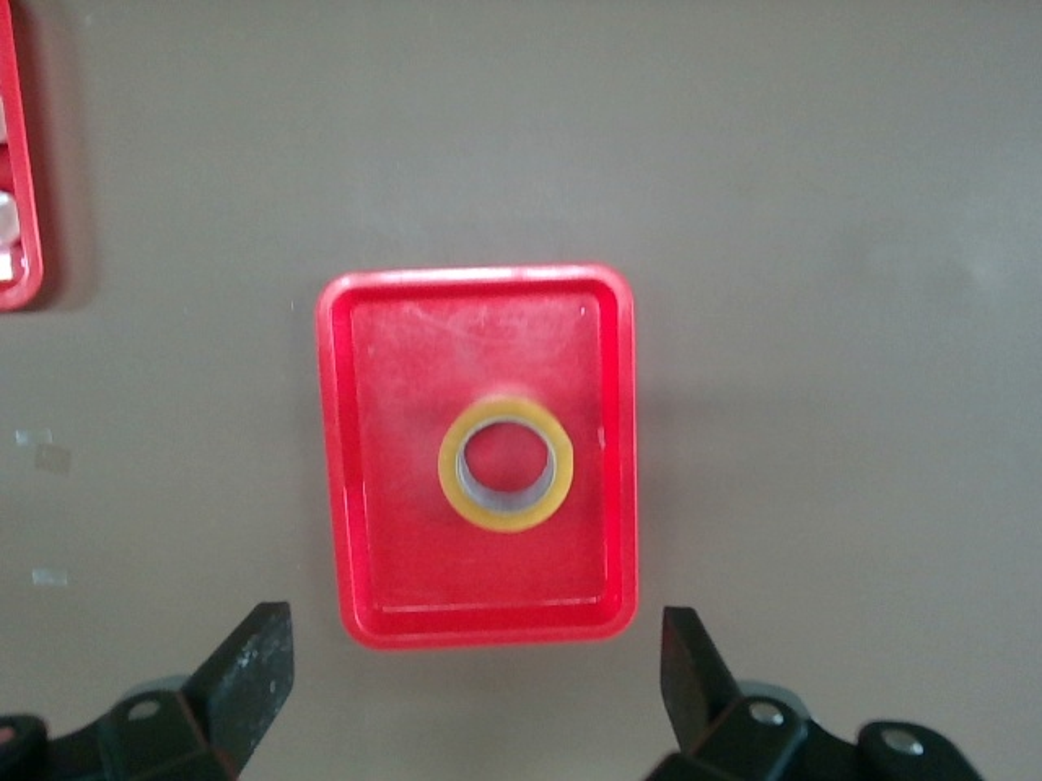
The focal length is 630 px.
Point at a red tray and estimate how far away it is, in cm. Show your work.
Location: (453, 557)
Edges: (472, 269), (487, 643)
Apparent size = sqrt((487 - 472)^2 + (643 - 269)^2) = 374 px
True size: about 33.0 cm
Distance from the camera = focal length * true size / apparent size = 630 * 33.0 / 374 = 55.6 cm
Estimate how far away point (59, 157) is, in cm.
53.0
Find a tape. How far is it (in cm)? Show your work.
Location: (497, 511)
Edges: (438, 465), (572, 465)
Apparent size = 572 - 438 = 134 px
True size: about 11.2 cm
Distance from the camera = focal length * true size / apparent size = 630 * 11.2 / 134 = 52.7 cm
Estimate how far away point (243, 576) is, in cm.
58.2
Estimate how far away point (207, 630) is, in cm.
58.8
